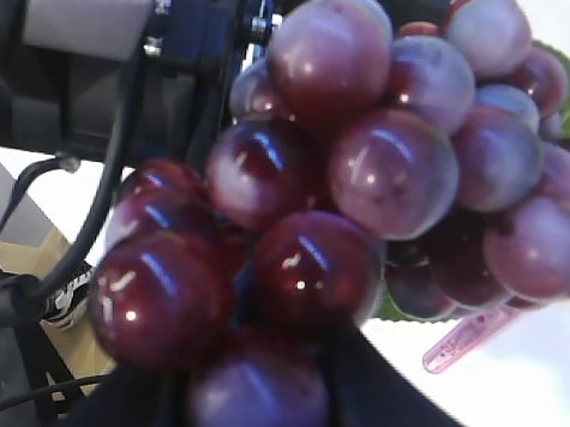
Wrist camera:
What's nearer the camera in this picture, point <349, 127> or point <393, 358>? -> point <349, 127>
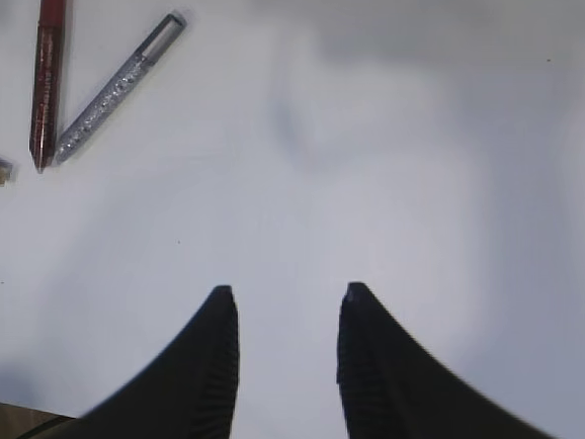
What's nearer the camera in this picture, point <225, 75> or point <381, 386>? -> point <381, 386>
